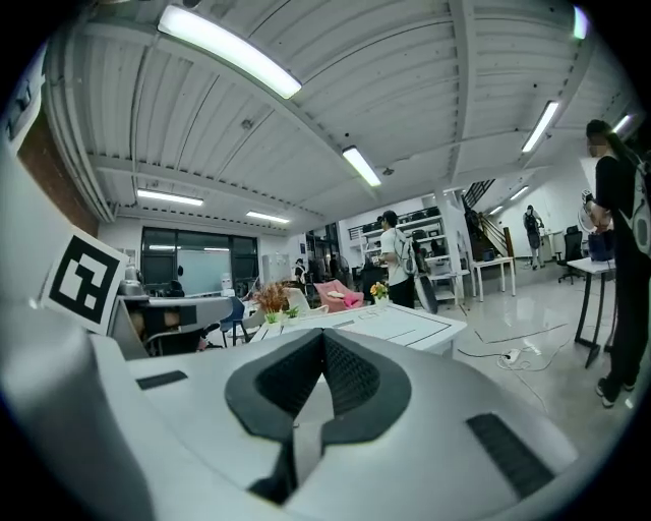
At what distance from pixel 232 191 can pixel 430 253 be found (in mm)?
4222

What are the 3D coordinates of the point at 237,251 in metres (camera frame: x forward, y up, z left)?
(4.482, 0.137, 2.764)

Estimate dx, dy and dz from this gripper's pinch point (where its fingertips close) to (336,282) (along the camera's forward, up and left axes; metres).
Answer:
(2.860, -0.458, -0.224)

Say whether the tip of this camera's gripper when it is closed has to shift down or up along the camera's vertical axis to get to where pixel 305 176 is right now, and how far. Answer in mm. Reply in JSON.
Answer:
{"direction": "up", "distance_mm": 1548}

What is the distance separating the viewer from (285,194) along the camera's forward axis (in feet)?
10.521

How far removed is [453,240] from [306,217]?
3812 millimetres

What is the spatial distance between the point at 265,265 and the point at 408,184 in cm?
458.9

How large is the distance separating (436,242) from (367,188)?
1831mm

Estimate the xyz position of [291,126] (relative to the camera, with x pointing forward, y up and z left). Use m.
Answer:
(1.575, 1.627, 0.422)

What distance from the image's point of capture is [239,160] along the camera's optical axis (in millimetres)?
1949

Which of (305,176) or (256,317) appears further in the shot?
(305,176)

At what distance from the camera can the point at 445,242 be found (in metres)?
2.991

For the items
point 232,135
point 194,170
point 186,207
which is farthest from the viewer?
point 186,207

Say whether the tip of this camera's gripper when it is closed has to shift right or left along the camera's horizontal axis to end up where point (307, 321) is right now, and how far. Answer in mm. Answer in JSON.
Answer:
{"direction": "left", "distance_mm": 88}

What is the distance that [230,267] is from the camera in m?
4.263

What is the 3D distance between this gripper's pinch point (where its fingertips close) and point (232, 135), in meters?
2.418

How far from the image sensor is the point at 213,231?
381.0 centimetres

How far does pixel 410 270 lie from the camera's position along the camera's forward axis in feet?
4.943

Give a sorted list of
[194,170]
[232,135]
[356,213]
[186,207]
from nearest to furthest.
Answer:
1. [232,135]
2. [194,170]
3. [186,207]
4. [356,213]

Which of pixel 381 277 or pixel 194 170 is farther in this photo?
pixel 381 277

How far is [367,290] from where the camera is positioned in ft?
10.694

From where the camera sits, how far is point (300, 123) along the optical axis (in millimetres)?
1337

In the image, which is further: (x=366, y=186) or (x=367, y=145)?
(x=366, y=186)

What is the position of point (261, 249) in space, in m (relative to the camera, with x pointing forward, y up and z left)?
(4.791, 0.207, 2.051)

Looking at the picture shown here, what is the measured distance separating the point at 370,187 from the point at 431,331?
3.261 meters

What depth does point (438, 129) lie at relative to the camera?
1605 mm

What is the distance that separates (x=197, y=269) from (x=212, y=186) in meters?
2.536
